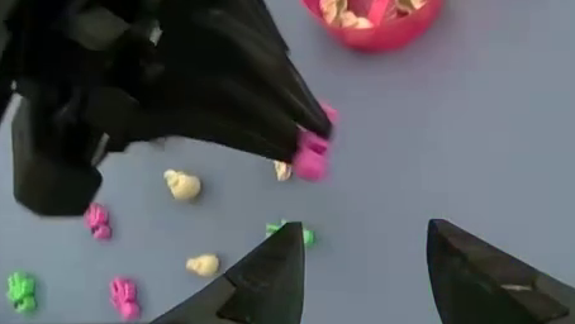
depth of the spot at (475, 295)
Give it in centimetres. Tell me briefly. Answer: Close to 7.6 cm.
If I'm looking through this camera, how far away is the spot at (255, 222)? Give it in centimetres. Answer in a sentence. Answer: That's 31.6 cm.
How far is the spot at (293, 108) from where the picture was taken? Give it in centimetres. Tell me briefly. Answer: Close to 15.8 cm.
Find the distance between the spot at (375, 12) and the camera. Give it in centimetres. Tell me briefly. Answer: 33.4 cm or so.
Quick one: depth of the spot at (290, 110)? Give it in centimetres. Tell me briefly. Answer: About 15.9 cm.
